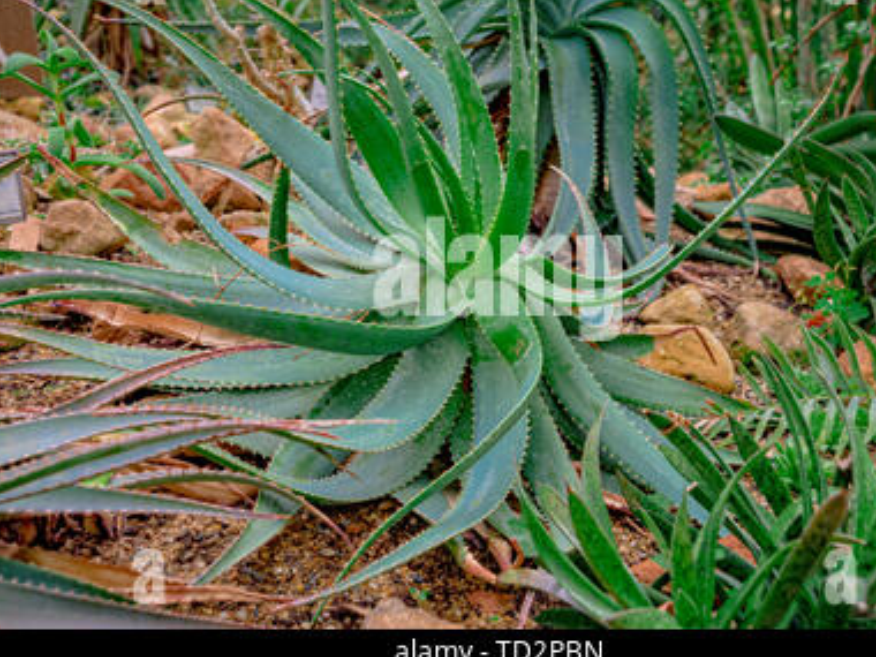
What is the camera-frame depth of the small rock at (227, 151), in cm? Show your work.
Edge pixels: (217, 108), (217, 213)
Physical span across the view ≈ 24.5 cm
Apparent span = 213 − 108 = 105 px
Focal length ≈ 880 px
Distance from the camera = focal length × physical span / apparent span = 880 × 24.5 / 105 = 205.3 cm
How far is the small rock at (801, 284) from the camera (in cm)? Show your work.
Edge pixels: (774, 263), (822, 288)
Physical span across the view ≈ 10.8 cm
Apparent span = √((822 − 774)² + (288 − 263)²) = 54 px
Distance from the camera = focal length × physical span / apparent span = 880 × 10.8 / 54 = 176.0 cm
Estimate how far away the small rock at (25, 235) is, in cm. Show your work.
Edge pixels: (30, 215), (30, 251)
Physical span across the view ≈ 6.2 cm
Apparent span = 251 − 215 = 36 px
Distance from the camera = focal length × physical span / apparent span = 880 × 6.2 / 36 = 151.6 cm
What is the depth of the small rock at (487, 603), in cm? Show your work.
Edge pixels: (467, 599), (514, 605)
Physical span across the view ≈ 5.3 cm
Apparent span = √((514 − 467)² + (605 − 599)²) = 47 px
Distance from the camera = focal length × physical span / apparent span = 880 × 5.3 / 47 = 99.2 cm
